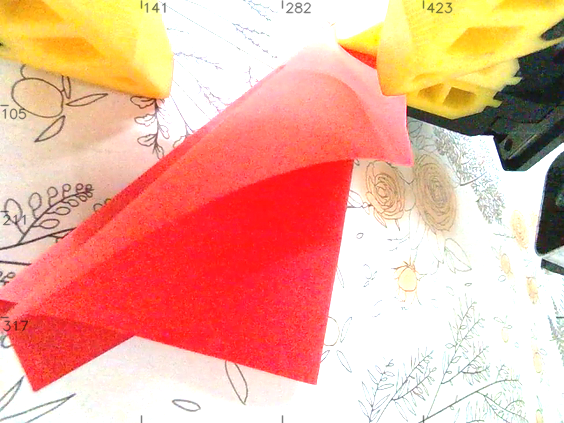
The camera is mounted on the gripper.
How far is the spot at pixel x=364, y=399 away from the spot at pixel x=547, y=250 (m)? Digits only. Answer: 0.079
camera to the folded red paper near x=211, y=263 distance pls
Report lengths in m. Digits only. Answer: 0.087
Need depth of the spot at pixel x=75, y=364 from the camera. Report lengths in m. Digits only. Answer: 0.068
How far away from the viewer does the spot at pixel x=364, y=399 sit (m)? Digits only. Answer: 0.113
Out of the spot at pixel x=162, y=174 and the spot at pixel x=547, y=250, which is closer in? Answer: spot at pixel x=162, y=174
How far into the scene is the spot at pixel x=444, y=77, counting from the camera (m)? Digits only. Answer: 0.079
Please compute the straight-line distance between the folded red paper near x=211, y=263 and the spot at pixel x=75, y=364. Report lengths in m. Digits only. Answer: 0.035
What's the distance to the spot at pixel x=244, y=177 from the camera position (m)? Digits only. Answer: 0.089
